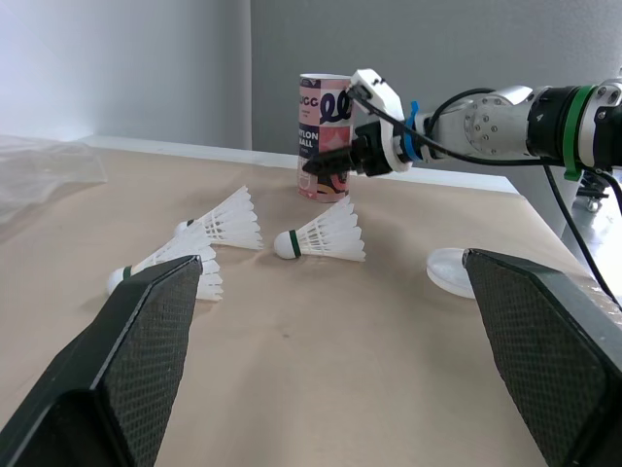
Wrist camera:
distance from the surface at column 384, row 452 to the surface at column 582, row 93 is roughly 0.301 metres
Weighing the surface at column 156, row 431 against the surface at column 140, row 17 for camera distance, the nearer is the surface at column 156, row 431.
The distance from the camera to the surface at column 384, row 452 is 0.186 metres.
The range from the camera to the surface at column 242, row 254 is 0.355 metres.
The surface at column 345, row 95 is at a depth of 0.454 metres.
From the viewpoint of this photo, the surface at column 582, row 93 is 0.297 metres away.
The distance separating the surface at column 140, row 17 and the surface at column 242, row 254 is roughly 0.736 metres.
